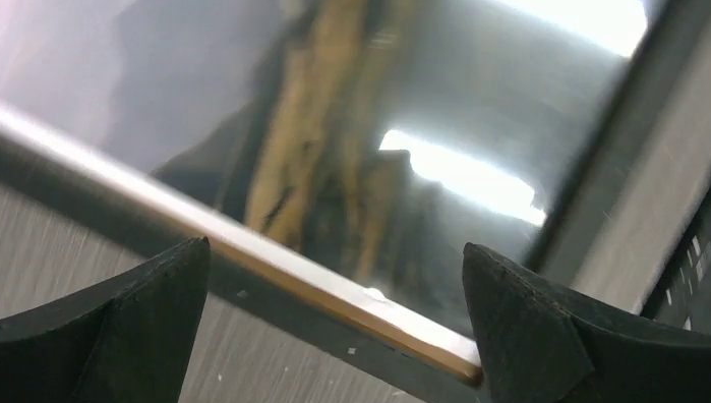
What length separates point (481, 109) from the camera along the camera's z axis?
10.47 inches

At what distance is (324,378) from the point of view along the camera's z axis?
11.13 inches

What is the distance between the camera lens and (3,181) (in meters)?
0.281

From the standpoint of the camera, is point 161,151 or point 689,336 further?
point 161,151

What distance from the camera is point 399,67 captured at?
0.870 feet

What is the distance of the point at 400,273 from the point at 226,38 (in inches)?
7.14

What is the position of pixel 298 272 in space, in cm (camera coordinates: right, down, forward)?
(-3.6, 4.4, 27.4)

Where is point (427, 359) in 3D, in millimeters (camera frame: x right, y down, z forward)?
(45, 98, 275)

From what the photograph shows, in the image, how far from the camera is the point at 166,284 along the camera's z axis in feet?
0.367

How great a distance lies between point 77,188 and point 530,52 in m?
0.297

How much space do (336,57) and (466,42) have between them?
0.079 meters

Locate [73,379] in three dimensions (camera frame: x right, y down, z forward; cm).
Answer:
(-4.8, 3.0, 7.3)

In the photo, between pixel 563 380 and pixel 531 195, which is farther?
pixel 531 195

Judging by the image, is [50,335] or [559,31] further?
[559,31]

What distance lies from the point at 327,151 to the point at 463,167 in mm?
84

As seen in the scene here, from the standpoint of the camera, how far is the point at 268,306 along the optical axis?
271 millimetres

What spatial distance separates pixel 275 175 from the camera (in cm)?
27.2

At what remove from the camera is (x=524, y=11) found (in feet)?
0.855

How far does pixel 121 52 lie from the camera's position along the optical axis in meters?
0.272

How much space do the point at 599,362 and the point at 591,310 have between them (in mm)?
18

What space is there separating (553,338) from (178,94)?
0.842ft
